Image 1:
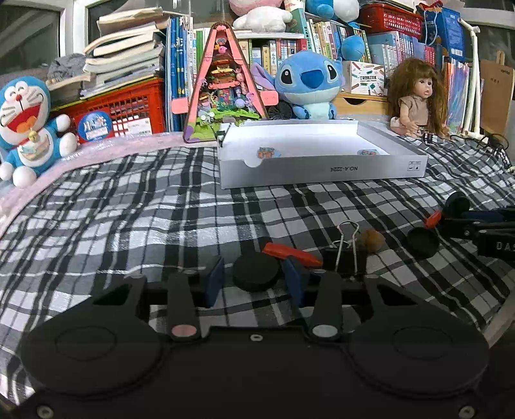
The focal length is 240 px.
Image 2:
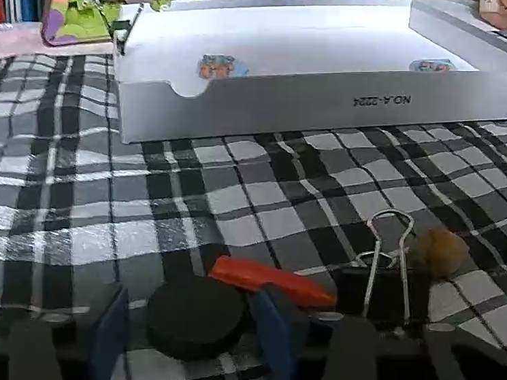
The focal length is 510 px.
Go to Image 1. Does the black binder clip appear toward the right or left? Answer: Right
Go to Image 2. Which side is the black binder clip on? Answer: Right
